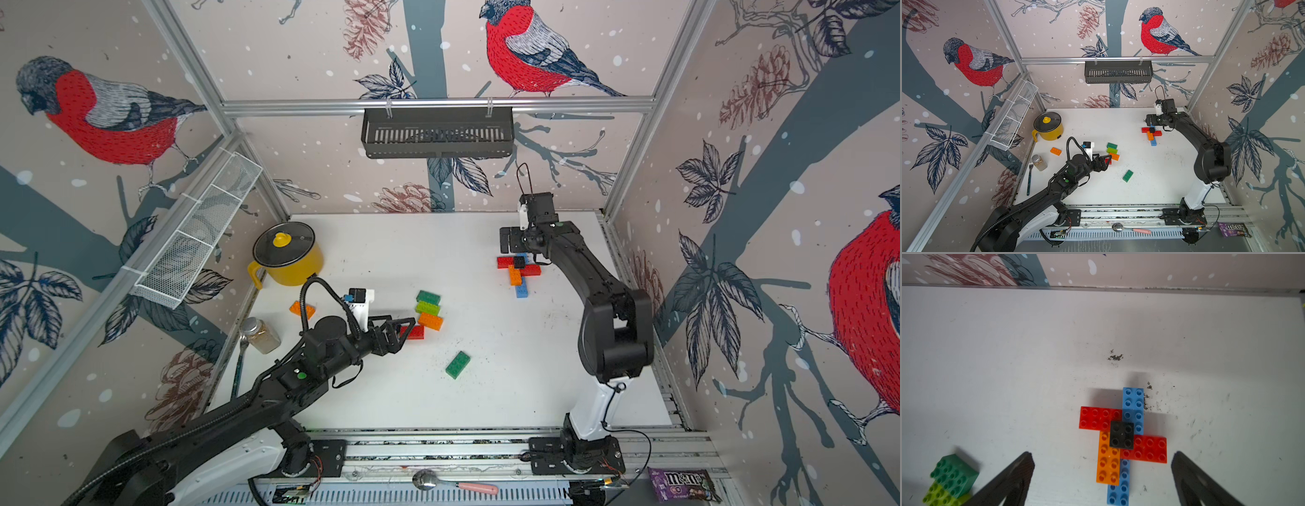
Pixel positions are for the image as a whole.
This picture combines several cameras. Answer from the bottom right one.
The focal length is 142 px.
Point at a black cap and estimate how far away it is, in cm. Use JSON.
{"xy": [1121, 435], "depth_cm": 18.6}
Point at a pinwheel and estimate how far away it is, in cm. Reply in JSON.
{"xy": [1124, 451], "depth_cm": 19.7}
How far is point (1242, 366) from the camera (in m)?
0.247
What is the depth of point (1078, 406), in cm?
25.9
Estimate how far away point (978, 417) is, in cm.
27.2
